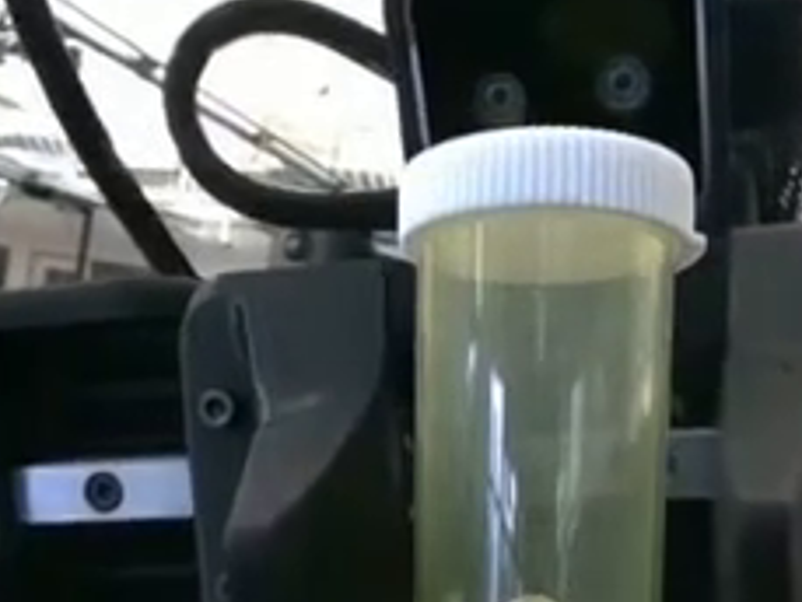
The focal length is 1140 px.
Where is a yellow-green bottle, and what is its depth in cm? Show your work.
Pixel: (544, 530)
Opposite edges: (414, 519), (663, 516)
Size in pixels = √((663 − 414)² + (519 − 516)²) = 249 px
Actual size ≈ 2.1 cm
Distance = focal length × actual size ÷ size in pixels = 1140 × 2.1 ÷ 249 = 9.6 cm
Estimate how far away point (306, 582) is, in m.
0.097
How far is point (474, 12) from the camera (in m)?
0.174
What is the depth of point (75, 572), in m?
0.183
